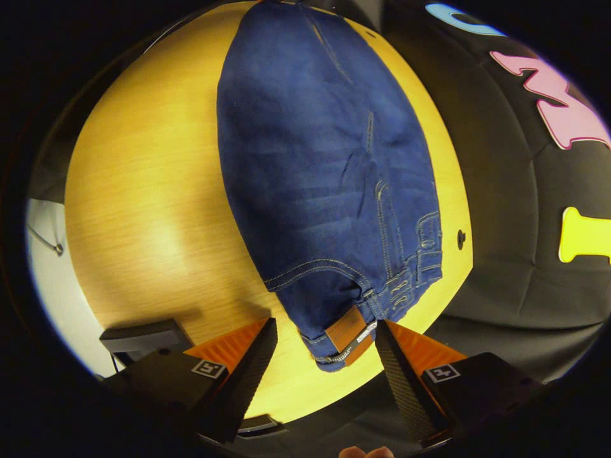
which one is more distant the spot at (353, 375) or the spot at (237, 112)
I think the spot at (353, 375).

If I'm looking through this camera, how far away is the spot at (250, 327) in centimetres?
It's about 11.9 cm away.

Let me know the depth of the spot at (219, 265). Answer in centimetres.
12.7 cm from the camera.

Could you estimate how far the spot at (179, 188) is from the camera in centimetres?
About 11.7 cm.

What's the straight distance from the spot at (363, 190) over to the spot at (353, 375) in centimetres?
24.1 cm

